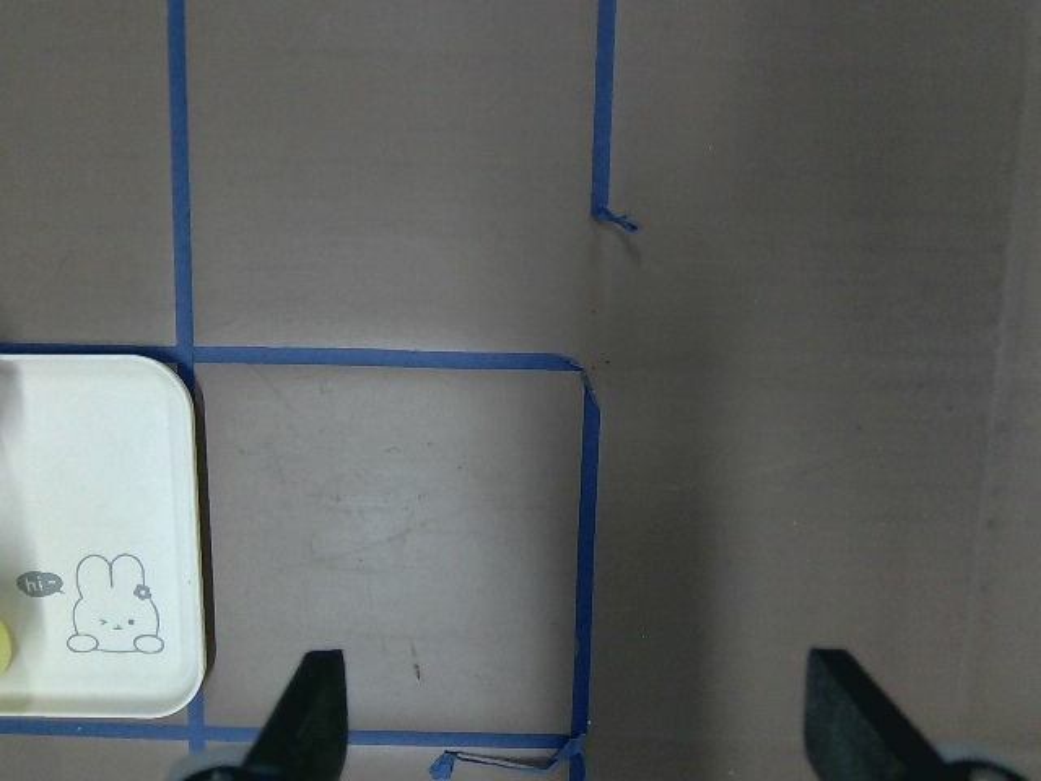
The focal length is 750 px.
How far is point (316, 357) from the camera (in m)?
0.44
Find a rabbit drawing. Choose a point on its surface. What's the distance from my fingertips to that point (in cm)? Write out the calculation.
Where the fingertips would meet: at (583, 664), depth ≈ 16.0 cm
Rabbit drawing: at (114, 614), depth ≈ 46.3 cm
Forward = object depth - fingertip depth = 46.3 - 16.0 = 30.3 cm
Right of the fingertips ≈ -26.5 cm
Down from the fingertips ≈ 7.8 cm
Total distance = sqrt(forward^2 + right^2 + down^2) = sqrt(30.3^2 + (-26.5)^2 + 7.8^2) = 41.0 cm
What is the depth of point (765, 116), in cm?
42.6
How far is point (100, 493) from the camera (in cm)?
45.3
